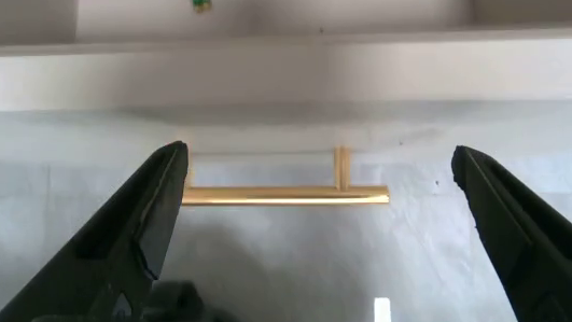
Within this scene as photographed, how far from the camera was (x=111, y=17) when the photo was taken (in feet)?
1.08

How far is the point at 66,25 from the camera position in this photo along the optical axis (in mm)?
310

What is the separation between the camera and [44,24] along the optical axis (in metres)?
0.28

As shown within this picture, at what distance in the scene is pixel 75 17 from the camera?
32.4cm

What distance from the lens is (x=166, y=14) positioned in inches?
12.76

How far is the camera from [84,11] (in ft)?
1.08

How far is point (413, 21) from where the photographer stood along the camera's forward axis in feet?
0.99

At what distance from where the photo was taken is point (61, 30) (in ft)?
0.99
